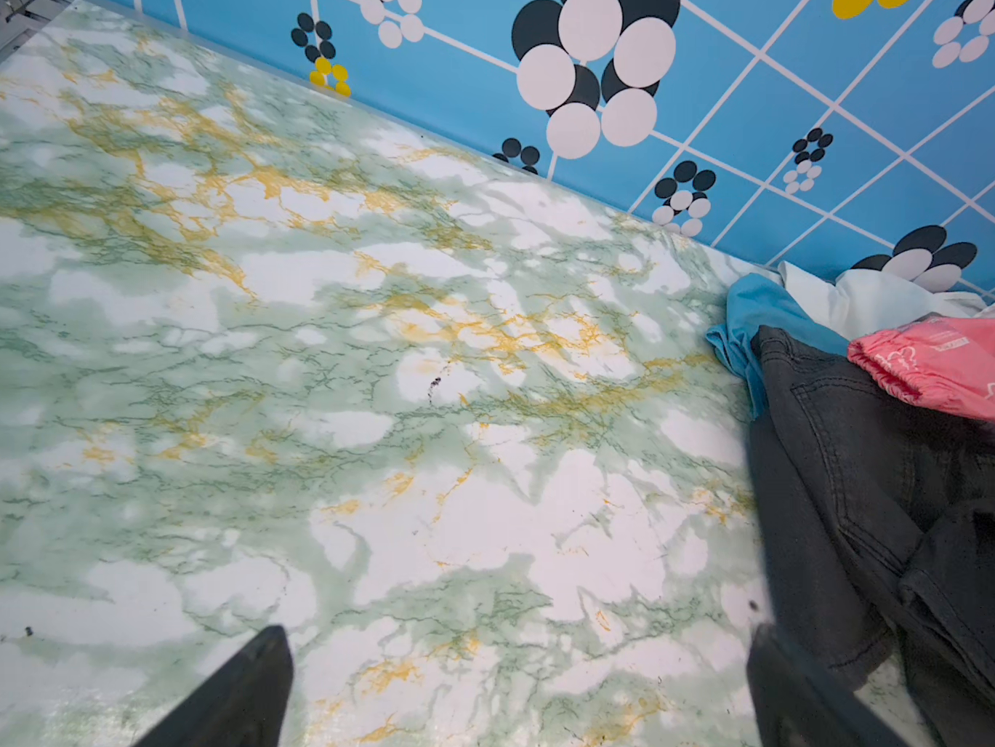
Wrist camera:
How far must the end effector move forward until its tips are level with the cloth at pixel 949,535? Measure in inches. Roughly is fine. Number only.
8
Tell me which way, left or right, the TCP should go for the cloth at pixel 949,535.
right
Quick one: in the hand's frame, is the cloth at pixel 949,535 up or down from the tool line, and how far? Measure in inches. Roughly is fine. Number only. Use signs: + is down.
6
